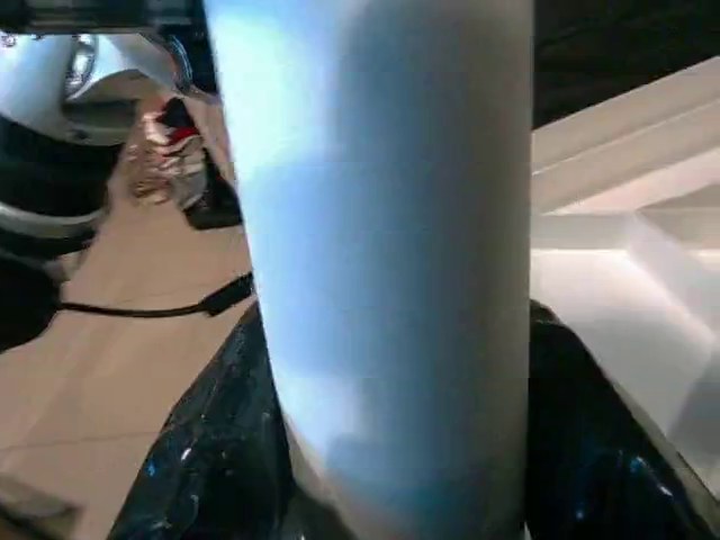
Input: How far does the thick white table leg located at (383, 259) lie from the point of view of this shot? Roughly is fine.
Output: Around 2 inches.
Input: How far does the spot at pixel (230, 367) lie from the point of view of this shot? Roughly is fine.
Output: Around 3 inches.
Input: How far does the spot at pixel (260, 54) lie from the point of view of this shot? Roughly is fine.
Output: Around 2 inches.
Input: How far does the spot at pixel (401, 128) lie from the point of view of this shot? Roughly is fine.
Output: Around 2 inches.
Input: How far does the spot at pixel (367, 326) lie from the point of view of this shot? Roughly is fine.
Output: Around 2 inches.
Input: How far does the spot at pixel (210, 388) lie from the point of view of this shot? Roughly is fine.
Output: Around 3 inches.
